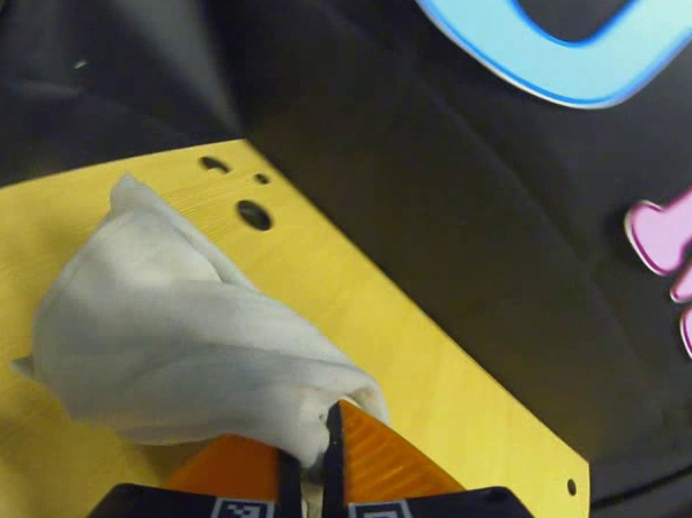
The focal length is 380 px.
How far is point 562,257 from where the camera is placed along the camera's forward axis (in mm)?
391

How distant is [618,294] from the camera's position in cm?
38.0

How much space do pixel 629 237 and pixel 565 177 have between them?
0.11 metres

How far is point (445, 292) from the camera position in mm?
506

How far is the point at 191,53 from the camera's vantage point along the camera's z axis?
1.312 feet

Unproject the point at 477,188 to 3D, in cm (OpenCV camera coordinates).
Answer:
(14.8, -8.7, 38.8)

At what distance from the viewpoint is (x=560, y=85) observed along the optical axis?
27.2 cm

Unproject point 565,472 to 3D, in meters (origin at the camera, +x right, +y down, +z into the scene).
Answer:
(0.462, 0.504, 0.539)

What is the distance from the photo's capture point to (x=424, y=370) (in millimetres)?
480

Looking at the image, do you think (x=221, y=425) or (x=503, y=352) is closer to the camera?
(x=221, y=425)

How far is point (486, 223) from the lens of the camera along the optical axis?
1.346ft

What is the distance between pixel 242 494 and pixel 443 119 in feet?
1.26

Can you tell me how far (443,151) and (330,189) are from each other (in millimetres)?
162

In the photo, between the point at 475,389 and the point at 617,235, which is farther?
the point at 475,389

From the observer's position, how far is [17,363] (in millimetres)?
174

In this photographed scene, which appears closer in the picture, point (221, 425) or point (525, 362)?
point (221, 425)

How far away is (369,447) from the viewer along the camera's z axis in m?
0.10

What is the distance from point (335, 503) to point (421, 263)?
0.44 meters

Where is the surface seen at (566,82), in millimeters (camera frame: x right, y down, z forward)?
(214, -184, 267)

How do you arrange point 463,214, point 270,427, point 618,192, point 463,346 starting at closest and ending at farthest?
point 270,427 → point 618,192 → point 463,214 → point 463,346

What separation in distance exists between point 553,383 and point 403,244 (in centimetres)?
38.3

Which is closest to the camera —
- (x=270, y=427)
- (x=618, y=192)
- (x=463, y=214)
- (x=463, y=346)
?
(x=270, y=427)

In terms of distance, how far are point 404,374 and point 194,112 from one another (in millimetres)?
526
